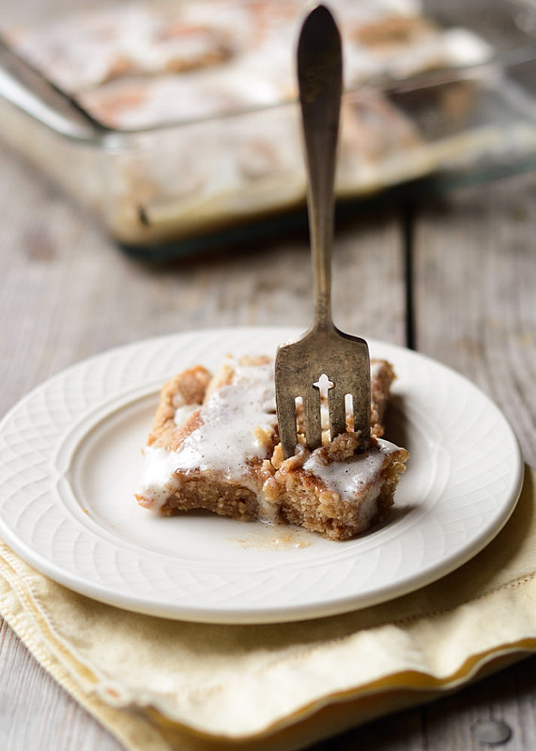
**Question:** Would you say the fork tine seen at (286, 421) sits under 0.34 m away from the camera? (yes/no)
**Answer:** no

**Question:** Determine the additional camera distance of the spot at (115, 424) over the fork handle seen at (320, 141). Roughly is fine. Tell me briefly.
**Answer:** Just about 0.08 m.

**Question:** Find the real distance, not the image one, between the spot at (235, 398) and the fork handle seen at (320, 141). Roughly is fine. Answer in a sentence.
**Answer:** It's about 0.10 m.

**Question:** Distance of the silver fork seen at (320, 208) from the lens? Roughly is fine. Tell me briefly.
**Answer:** Roughly 0.48 m from the viewpoint.

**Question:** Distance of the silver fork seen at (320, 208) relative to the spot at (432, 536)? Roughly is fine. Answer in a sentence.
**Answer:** It's about 0.11 m.

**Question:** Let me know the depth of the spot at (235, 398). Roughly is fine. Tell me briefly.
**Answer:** Somewhere near 0.53 m.

